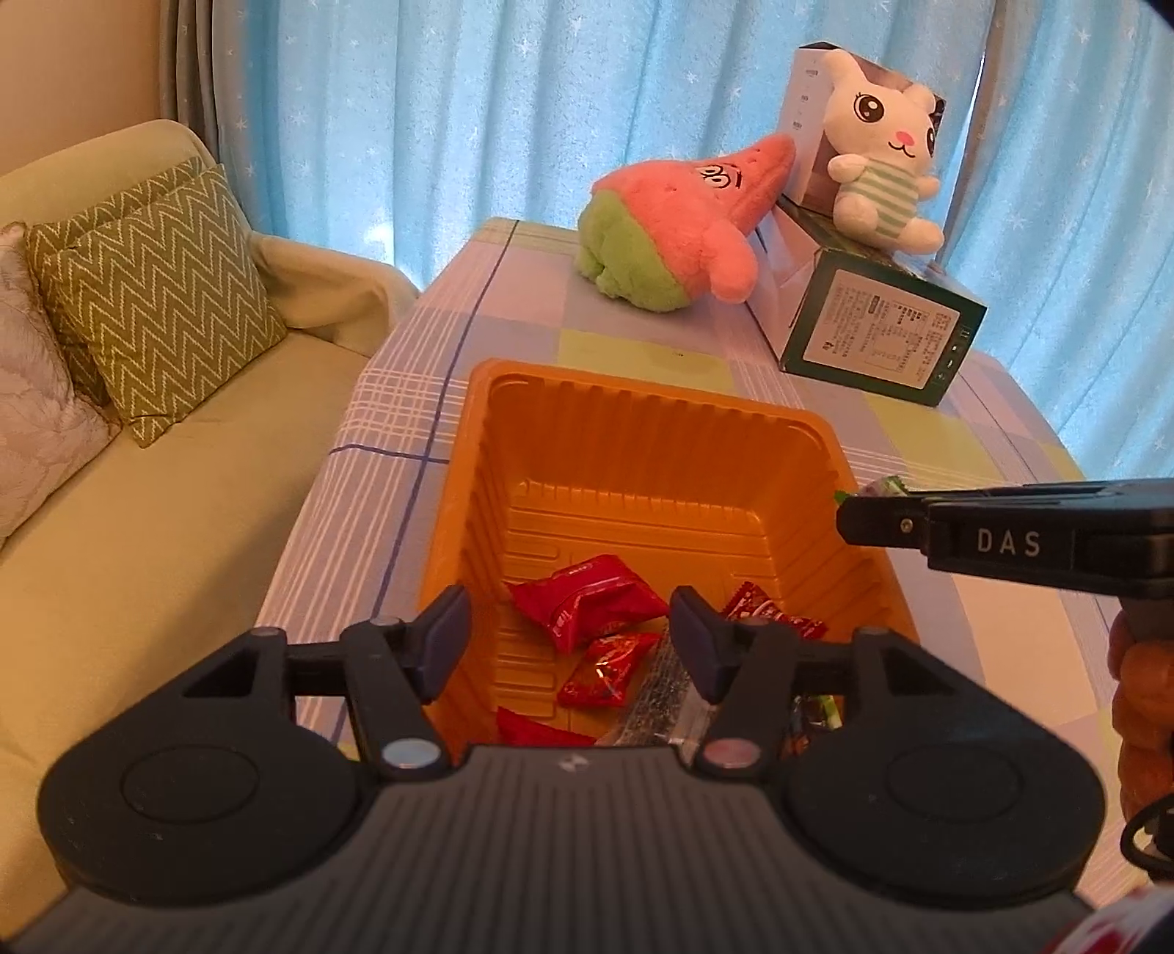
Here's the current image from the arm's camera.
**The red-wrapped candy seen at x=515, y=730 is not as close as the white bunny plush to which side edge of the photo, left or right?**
right

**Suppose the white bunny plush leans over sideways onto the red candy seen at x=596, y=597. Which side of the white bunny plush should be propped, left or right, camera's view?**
left

